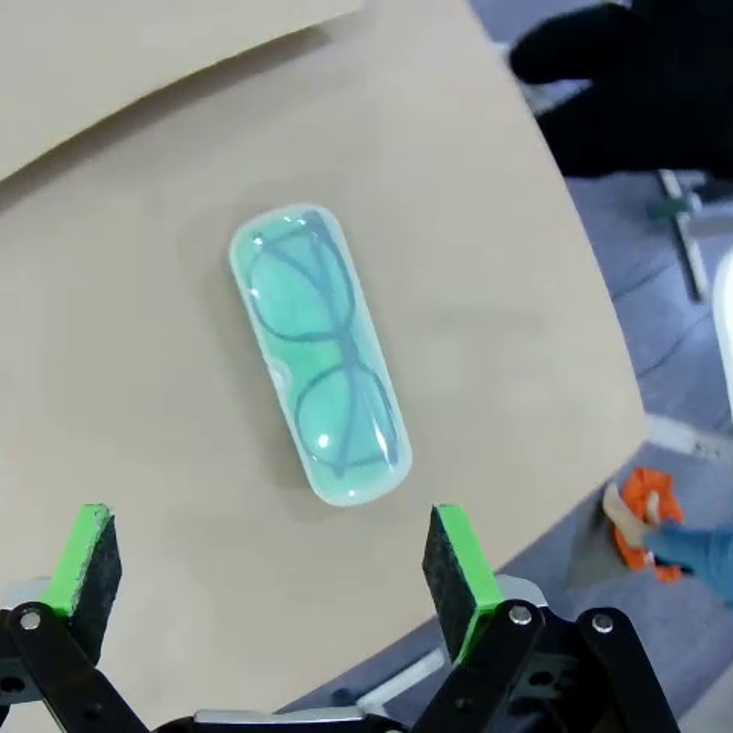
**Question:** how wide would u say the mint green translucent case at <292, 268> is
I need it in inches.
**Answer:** 2.2in.

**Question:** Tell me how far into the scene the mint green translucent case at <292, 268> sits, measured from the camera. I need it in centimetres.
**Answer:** 27.3cm.

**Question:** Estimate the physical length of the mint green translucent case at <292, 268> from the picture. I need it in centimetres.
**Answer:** 16.1cm.

